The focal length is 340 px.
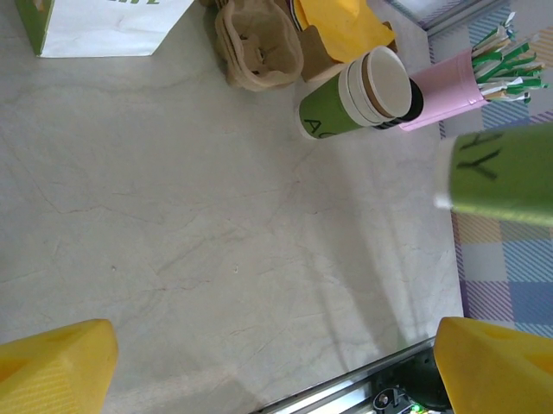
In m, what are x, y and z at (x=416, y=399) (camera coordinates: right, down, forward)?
(0.231, 0.307, 0.537)

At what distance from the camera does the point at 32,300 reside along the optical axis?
10.89 inches

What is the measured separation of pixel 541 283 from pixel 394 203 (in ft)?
1.226

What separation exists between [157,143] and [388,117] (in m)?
0.271

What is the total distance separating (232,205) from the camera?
41.2cm

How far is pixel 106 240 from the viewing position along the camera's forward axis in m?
0.318

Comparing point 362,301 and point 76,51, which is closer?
point 76,51

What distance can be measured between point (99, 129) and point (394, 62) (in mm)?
347

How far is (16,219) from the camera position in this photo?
278 millimetres

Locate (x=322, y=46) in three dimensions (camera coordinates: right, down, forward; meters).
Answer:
(0.073, -0.231, 0.480)

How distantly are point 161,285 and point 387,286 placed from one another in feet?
1.310

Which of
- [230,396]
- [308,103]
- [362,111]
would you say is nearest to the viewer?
[230,396]

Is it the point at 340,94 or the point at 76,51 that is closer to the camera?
the point at 76,51

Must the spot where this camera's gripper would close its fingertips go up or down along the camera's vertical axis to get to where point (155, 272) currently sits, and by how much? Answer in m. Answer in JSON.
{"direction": "down", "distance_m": 0.031}

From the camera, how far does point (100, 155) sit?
0.325 metres

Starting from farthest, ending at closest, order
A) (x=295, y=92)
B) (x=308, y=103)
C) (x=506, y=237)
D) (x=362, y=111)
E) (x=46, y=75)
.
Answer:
1. (x=506, y=237)
2. (x=295, y=92)
3. (x=308, y=103)
4. (x=362, y=111)
5. (x=46, y=75)

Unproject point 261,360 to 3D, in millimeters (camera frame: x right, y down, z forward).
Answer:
(-12, 184, 406)

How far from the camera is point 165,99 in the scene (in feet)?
1.234

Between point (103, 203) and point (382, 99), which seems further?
point (382, 99)

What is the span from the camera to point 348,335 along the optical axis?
0.508 metres

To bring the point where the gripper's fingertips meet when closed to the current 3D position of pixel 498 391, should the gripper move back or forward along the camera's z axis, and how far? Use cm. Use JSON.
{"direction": "back", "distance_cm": 2.4}

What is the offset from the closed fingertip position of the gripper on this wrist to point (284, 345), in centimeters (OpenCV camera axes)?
(1.6, 14.0, 33.9)

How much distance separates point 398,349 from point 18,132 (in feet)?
2.003

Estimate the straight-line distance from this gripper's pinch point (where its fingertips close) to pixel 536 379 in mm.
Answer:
57

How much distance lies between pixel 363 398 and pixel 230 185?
1.252 ft

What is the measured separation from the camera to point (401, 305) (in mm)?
604

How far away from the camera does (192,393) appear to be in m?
0.349
